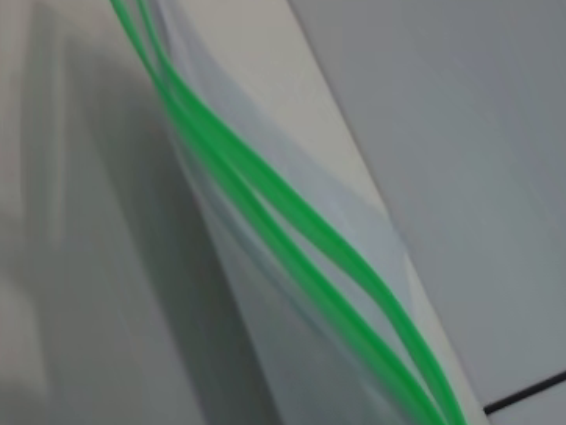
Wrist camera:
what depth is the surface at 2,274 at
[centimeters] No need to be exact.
28
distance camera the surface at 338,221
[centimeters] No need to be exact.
43
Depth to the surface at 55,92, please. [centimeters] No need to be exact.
33
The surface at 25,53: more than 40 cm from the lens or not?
no
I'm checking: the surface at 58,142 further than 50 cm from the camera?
no
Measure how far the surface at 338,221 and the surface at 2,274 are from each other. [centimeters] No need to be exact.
19
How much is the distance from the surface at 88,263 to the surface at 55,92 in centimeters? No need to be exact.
7
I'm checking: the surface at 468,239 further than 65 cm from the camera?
no
